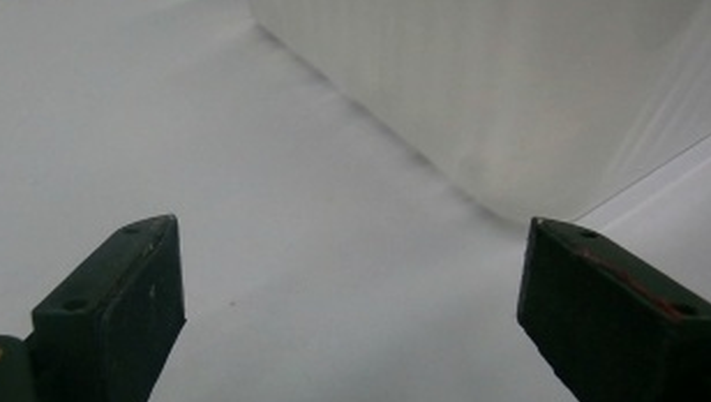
[INFO] further back: the tray @ 552,56 or pixel 407,181: pixel 407,181
[INFO] closest between pixel 566,93 and pixel 141,350: pixel 141,350
[INFO] pixel 642,45 depth from viewpoint (meters): 0.120
[INFO] depth to pixel 345,271 (meters): 0.174
